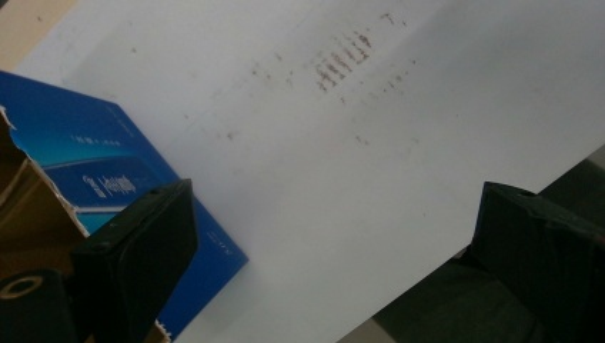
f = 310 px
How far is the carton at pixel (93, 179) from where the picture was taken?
239 millimeters
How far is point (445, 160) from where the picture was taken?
330 millimeters
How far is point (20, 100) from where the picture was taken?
234 millimeters
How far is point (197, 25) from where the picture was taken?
353 millimeters
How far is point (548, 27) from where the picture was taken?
311 millimeters
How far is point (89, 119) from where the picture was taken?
294 millimeters
